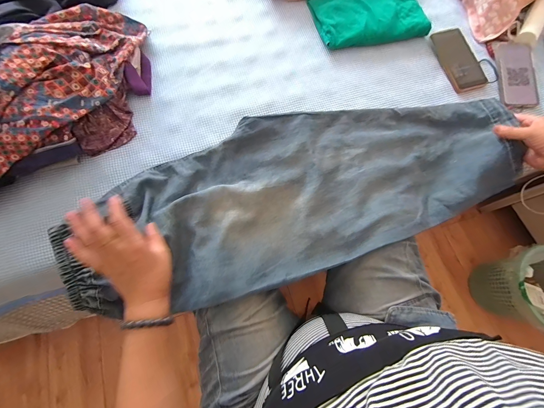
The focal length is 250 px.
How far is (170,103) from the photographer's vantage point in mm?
534

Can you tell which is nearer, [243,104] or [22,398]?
[243,104]

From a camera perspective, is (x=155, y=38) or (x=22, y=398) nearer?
(x=155, y=38)

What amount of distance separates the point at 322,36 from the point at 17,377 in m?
1.340

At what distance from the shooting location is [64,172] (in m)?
0.466

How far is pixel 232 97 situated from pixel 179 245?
337mm

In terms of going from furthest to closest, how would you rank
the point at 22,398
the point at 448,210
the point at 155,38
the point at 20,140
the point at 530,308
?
the point at 22,398
the point at 530,308
the point at 155,38
the point at 448,210
the point at 20,140

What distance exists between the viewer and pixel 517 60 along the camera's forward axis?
57.3 centimetres

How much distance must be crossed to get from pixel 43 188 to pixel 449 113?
818 millimetres

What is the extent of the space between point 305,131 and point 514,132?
379mm

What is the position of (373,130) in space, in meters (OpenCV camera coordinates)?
(0.220, -0.157, 0.530)

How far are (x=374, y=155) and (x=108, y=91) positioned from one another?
1.785 feet

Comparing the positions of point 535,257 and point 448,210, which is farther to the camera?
point 535,257

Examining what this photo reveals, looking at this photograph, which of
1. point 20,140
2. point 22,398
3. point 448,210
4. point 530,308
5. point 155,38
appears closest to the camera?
point 20,140

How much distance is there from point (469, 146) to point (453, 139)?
0.033 meters

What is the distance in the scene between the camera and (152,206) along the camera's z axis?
44.3 cm

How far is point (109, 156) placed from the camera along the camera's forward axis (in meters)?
0.490

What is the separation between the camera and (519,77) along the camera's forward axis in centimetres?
56.2

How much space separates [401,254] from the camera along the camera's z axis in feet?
1.483

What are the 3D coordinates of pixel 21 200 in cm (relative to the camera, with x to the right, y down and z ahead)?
(-44.3, -0.6, 44.3)

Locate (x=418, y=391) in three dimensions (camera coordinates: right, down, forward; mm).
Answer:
(131, 167, 219)

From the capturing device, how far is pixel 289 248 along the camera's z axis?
46.3 centimetres

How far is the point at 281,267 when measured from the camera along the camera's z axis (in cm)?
45.3
